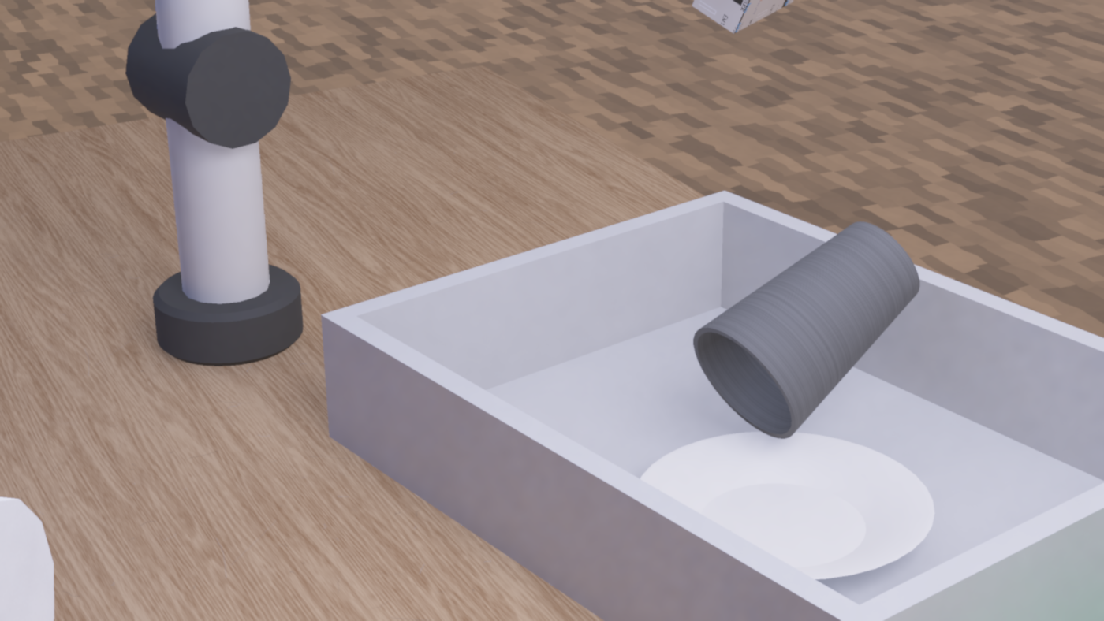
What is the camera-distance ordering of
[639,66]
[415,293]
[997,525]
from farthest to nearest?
1. [639,66]
2. [415,293]
3. [997,525]

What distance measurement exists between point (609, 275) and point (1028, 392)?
26.0 cm

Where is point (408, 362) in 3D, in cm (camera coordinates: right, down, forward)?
(-7.4, 2.7, 99.1)

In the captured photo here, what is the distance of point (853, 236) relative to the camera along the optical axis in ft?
3.37

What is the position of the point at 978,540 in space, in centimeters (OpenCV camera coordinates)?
(21.3, 11.5, 96.1)

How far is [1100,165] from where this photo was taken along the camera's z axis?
3.80 metres

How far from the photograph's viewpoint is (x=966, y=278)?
328.6cm

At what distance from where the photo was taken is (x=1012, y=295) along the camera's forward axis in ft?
10.56

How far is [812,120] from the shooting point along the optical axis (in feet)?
13.37

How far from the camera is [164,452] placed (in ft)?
3.49

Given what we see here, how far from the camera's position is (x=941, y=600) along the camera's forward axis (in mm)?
788

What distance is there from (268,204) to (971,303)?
0.57 metres

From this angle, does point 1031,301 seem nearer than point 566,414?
No

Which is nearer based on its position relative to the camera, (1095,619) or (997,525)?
(1095,619)

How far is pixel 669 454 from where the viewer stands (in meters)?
1.01

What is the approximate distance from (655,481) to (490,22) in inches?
154.12

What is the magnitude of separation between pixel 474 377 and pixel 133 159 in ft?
1.68

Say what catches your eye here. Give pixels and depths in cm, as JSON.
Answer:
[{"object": "plate", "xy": [802, 498], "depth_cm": 99.3}]
